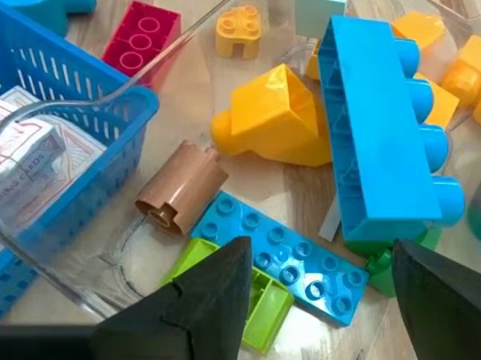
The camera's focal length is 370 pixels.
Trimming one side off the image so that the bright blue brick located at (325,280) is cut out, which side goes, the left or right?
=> Right.
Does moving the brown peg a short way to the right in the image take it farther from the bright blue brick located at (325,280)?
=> No.
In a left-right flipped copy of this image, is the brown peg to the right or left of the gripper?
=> Right.
